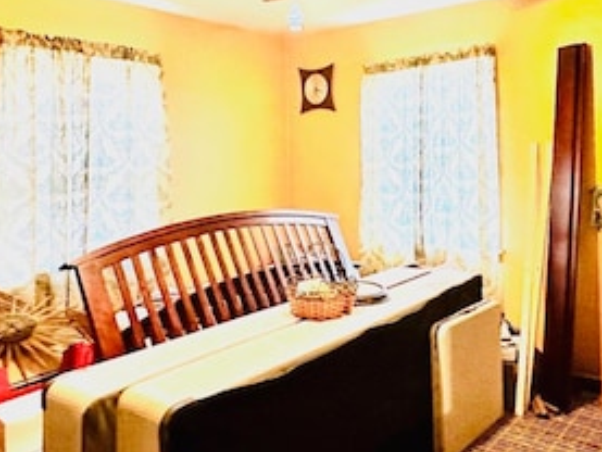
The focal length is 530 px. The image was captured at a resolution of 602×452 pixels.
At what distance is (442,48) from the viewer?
12.1ft

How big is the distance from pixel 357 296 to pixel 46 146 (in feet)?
7.09

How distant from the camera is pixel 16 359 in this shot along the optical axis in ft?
8.95

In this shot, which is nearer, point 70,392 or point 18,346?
point 70,392

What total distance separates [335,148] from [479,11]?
164cm

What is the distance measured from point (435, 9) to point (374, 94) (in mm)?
799

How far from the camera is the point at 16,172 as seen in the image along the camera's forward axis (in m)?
3.30

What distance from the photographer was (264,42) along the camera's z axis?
180 inches

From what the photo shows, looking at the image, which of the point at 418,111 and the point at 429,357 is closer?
the point at 429,357

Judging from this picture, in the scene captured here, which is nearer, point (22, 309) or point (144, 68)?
point (22, 309)

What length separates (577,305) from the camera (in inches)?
131

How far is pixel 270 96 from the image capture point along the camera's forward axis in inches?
184

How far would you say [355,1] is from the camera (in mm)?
3569

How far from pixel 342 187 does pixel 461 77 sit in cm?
141

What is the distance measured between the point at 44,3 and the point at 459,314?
3029mm

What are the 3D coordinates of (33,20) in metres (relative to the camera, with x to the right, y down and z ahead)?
(-1.57, -1.27, 3.28)

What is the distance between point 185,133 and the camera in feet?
13.5

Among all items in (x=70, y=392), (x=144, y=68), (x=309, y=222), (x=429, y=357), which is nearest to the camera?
(x=70, y=392)

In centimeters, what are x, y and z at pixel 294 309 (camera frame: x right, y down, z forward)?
(0, 31, 225)

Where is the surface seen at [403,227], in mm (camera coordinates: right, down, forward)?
(806, -24, 3996)

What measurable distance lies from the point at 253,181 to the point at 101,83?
150 centimetres

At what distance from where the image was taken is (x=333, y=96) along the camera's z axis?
4432 mm

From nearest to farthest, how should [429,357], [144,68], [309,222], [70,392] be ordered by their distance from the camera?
1. [70,392]
2. [429,357]
3. [309,222]
4. [144,68]
